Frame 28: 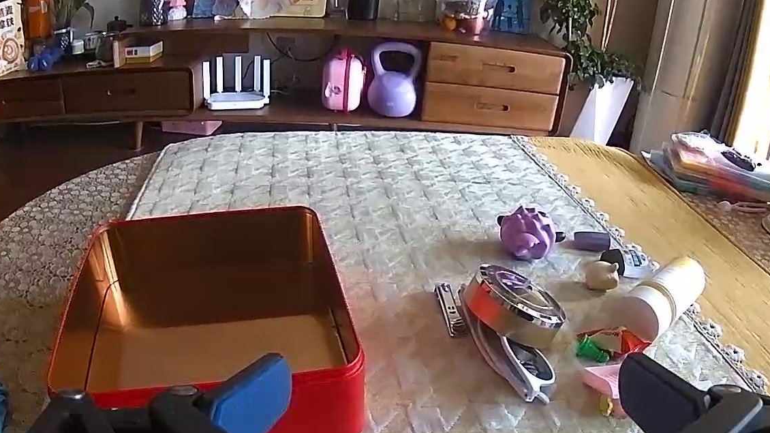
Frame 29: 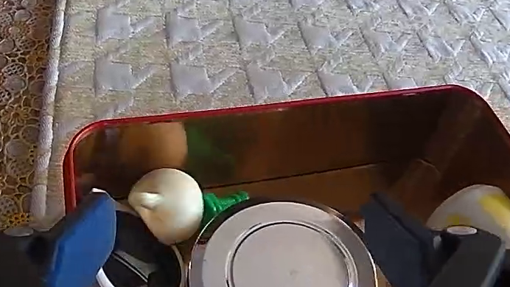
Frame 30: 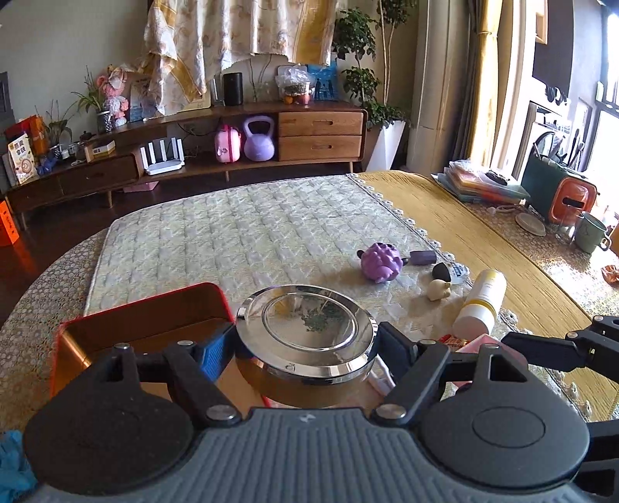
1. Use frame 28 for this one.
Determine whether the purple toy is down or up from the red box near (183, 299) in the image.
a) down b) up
b)
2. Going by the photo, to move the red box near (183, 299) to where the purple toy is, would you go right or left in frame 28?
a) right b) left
a)
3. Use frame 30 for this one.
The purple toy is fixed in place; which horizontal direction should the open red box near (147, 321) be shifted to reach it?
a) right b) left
a)
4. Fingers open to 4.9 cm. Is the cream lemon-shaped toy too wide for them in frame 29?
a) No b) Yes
a)
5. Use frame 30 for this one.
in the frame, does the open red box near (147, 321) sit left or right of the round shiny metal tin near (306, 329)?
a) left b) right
a)
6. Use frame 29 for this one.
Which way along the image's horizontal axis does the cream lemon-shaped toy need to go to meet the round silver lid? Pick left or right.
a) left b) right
b)
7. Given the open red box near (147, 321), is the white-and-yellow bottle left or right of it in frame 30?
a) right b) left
a)
